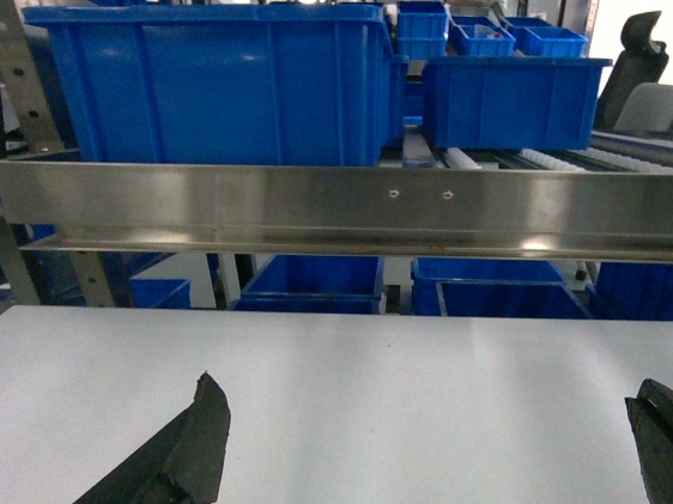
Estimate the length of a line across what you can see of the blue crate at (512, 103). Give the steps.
Physical span ~ 33.2 cm
Opposite edges: (424, 102), (595, 104)
Span in the image = sqrt((595 - 424)**2 + (104 - 102)**2) = 171 px
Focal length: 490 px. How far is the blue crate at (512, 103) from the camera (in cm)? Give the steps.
Distance = focal length * physical span / span in the image = 490 * 33.2 / 171 = 95.1 cm
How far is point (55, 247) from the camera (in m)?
0.576
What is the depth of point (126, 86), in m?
0.505
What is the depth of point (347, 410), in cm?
46.8
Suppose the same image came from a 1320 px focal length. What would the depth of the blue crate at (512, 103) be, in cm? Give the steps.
Distance = focal length * physical span / span in the image = 1320 * 33.2 / 171 = 256.3 cm
